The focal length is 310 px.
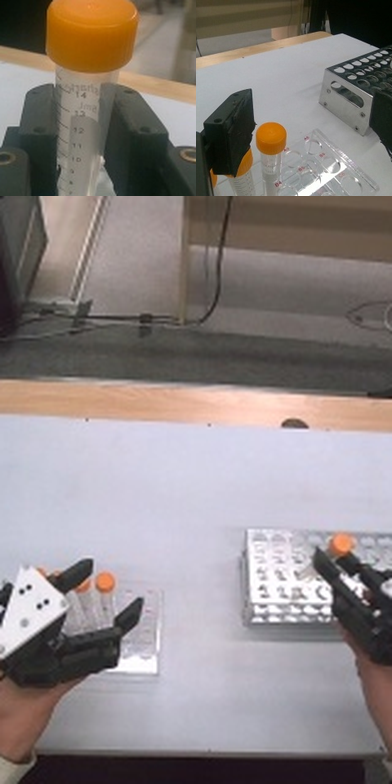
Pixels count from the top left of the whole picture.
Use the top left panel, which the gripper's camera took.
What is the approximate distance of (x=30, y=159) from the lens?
7.6cm

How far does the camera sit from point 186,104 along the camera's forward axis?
17.44 inches

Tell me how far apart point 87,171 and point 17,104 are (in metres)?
0.343

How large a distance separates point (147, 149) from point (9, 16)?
1.308m

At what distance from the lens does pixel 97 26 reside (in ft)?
0.224

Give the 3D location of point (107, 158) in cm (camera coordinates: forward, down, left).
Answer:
(9.7, 1.9, -0.3)

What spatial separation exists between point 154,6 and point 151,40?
3.981 ft

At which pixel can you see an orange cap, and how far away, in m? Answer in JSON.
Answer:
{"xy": [91, 21], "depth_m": 0.068}

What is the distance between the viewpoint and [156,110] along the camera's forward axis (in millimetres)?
424

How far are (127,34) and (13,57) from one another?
55.7 cm

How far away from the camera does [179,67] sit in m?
1.652

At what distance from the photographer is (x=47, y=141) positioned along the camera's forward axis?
0.076 meters

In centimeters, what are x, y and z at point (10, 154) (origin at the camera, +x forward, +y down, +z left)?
(7.3, 1.4, 2.1)

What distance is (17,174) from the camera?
0.066 metres

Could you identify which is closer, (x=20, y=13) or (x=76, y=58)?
(x=76, y=58)

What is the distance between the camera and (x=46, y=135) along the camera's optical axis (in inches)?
2.97

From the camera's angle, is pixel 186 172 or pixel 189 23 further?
pixel 189 23
